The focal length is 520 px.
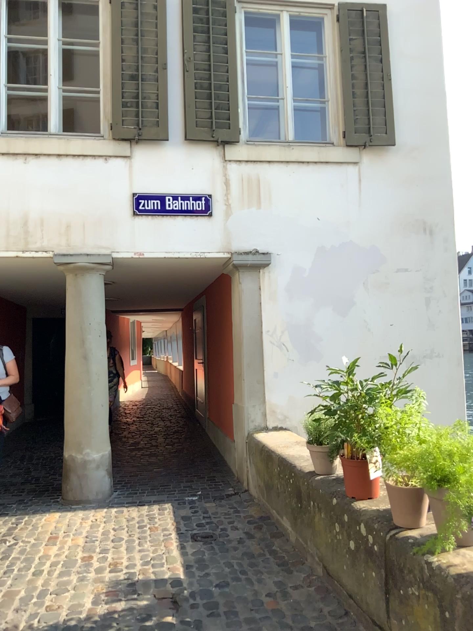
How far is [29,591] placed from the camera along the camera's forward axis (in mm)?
3043

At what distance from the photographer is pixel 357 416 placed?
2834 mm

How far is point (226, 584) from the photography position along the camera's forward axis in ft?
10.2

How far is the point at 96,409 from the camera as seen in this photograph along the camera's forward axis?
4.78 meters

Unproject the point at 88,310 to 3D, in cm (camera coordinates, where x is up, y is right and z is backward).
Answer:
(3, -136, -481)

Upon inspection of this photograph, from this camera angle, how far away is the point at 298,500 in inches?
139

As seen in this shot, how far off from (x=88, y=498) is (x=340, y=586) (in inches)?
102

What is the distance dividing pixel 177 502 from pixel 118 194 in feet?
9.34

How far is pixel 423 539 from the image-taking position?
2.15 meters

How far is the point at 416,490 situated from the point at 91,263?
348cm

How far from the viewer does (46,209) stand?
15.7ft

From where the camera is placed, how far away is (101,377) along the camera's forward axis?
4844mm

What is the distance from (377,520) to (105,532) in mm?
2279

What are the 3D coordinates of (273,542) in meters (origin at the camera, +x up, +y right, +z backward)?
(-1.58, 0.25, -3.64)

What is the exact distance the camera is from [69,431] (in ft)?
15.7

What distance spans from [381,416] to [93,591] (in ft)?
6.40

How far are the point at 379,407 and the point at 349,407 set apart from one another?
252 millimetres

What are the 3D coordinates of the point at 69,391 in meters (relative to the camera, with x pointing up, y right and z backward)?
(-0.72, -1.55, -4.82)
